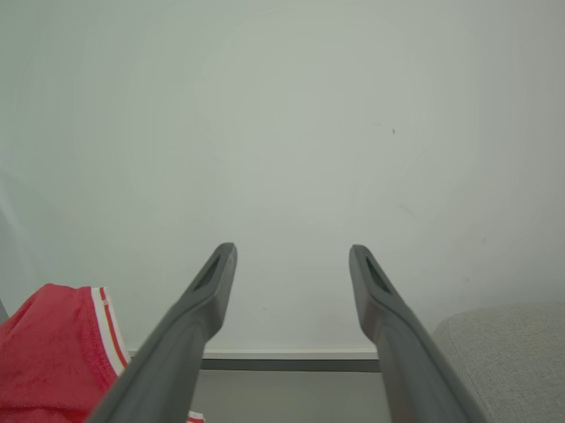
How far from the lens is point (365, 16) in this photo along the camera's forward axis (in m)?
0.523

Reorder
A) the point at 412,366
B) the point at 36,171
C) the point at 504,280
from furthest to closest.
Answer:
the point at 36,171, the point at 504,280, the point at 412,366

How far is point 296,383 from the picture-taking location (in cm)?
72.3

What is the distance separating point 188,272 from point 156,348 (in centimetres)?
71.8

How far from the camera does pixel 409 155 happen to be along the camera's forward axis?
57.0 centimetres

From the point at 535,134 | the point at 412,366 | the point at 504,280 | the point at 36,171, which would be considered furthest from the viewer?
the point at 36,171

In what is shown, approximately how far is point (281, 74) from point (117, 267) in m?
0.638

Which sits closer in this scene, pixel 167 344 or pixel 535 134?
pixel 167 344

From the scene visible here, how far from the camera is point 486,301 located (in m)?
0.613

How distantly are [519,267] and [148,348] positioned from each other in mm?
754

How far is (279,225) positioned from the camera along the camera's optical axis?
663mm

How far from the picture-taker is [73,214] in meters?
0.762

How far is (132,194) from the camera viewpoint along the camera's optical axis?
0.715 meters

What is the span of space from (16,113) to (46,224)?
280mm

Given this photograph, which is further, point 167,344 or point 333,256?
point 333,256

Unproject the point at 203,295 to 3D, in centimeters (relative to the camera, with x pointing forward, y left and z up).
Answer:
(8.3, 2.3, -2.4)

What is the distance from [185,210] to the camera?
69.8cm

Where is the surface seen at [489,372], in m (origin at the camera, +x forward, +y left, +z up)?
(0.292, -0.231, -0.179)

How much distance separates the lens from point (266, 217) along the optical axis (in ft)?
2.178

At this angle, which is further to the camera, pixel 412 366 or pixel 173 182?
pixel 173 182

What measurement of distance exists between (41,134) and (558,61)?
1.085 metres

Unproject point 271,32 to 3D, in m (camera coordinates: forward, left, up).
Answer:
(0.560, 0.021, 0.332)

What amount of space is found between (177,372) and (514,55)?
0.679 meters
